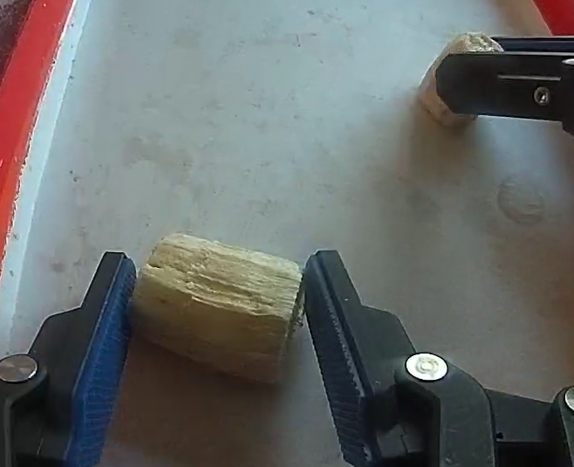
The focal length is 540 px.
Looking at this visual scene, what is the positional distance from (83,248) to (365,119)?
9.8 cm

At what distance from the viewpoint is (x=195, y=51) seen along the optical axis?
171mm

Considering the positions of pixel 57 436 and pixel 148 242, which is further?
pixel 148 242

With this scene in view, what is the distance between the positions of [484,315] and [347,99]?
8.3cm

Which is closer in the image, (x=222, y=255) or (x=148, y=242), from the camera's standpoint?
(x=222, y=255)

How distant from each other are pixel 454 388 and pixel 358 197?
86 millimetres

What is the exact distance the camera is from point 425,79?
17.7cm

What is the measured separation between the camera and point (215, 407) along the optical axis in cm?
12.4

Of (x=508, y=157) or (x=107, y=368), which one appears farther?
(x=508, y=157)

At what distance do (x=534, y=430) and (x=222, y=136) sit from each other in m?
0.12

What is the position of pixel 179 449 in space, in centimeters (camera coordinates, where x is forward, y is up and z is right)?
(11.8, -5.2, -2.3)

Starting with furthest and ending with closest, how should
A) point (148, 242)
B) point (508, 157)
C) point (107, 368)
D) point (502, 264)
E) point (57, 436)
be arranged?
point (508, 157)
point (502, 264)
point (148, 242)
point (107, 368)
point (57, 436)

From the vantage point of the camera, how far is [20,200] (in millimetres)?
128

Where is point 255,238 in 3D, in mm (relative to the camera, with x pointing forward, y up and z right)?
(146, -1, -9)

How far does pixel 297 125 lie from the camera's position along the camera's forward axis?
166mm

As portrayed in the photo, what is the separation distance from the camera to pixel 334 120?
17.0 centimetres

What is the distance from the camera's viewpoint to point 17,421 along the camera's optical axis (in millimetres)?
71

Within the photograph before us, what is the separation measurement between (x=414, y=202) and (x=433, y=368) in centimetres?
8.5

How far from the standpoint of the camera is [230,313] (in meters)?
0.11

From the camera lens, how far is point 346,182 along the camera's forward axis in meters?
0.16

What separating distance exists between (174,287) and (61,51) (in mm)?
96

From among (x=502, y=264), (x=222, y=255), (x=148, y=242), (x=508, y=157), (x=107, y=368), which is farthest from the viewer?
(x=508, y=157)

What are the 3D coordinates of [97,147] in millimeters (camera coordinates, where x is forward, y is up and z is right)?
(147, 24, -55)
